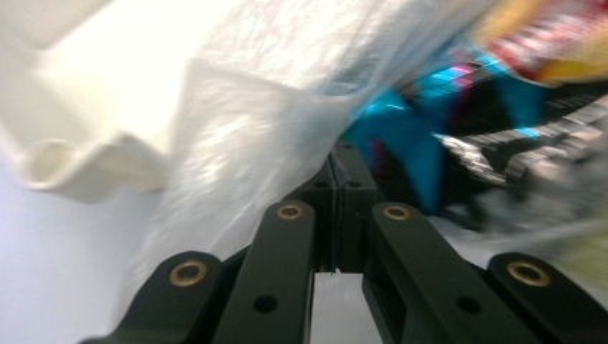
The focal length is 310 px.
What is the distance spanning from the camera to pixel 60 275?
6.85 inches

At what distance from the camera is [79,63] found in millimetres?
228

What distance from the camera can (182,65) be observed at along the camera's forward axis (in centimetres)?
22.0

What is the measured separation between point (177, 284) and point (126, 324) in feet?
0.034

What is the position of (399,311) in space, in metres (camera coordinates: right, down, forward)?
(0.021, 0.031, 0.068)

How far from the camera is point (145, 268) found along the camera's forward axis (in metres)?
0.171

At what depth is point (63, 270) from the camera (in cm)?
17.5

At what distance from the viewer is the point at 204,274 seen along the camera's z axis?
0.060 meters

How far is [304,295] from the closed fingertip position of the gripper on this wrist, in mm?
62

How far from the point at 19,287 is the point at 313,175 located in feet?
0.625

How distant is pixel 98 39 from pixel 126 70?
1.69 inches

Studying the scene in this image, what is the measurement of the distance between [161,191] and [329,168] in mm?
128

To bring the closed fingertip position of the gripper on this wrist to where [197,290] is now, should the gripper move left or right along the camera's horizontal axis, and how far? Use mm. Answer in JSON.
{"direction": "left", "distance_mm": 29}

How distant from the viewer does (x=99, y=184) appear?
128mm

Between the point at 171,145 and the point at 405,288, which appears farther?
the point at 171,145

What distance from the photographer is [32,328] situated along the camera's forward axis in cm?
16.5

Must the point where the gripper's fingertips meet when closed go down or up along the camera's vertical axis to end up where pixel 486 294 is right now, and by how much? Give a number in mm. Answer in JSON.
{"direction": "down", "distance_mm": 18}

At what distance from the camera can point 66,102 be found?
215mm

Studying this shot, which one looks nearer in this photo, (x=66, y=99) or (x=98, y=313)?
(x=98, y=313)

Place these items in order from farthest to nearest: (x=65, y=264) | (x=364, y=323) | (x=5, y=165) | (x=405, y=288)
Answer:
1. (x=5, y=165)
2. (x=65, y=264)
3. (x=364, y=323)
4. (x=405, y=288)

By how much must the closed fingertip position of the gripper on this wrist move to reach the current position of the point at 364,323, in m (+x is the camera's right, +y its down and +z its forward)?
(0.020, 0.072, 0.040)

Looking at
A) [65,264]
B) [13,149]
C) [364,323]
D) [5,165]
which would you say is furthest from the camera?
[5,165]

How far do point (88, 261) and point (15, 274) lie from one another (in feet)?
0.138

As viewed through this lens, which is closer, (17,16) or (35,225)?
(35,225)

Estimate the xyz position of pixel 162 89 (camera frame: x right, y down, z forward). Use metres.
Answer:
(-0.098, -0.057, 0.214)

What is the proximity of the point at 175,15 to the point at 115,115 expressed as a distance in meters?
0.092

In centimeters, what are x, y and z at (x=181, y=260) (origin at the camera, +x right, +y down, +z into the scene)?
(-2.6, 1.8, 6.5)
